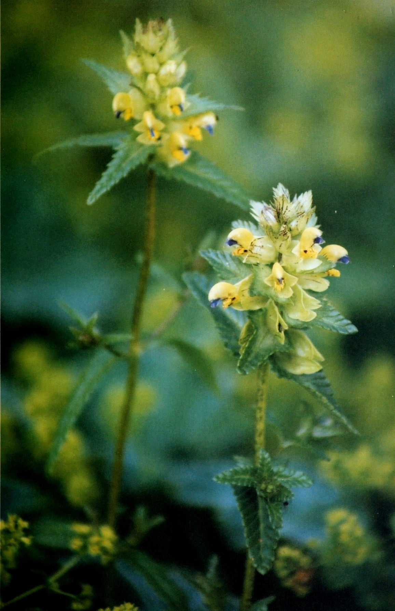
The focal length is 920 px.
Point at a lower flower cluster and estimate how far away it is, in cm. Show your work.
Location: (281, 275)
Opposite edges: (274, 189), (290, 372)
Size in pixels = sqrt((290 - 274)^2 + (372 - 189)^2) = 184 px
True size ≈ 6.1 cm
Depth = focal length * true size / size in pixels = 920 * 6.1 / 184 = 30.5 cm
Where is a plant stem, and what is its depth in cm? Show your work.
Location: (132, 350)
Opposite edges: (113, 526), (154, 174)
Size in pixels = sqrt((154 - 113)^2 + (526 - 174)^2) = 354 px
True size ≈ 14.4 cm
Depth = focal length * true size / size in pixels = 920 * 14.4 / 354 = 37.4 cm
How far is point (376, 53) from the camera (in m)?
0.394
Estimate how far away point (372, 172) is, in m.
0.419
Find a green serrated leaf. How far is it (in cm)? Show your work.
Location: (79, 399)
Opposite edges: (46, 470), (105, 350)
Size in pixels = sqrt((105 - 46)^2 + (470 - 350)^2) = 134 px
True size ≈ 5.2 cm
Depth = focal length * true size / size in pixels = 920 * 5.2 / 134 = 35.7 cm
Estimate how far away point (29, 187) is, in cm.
45.5
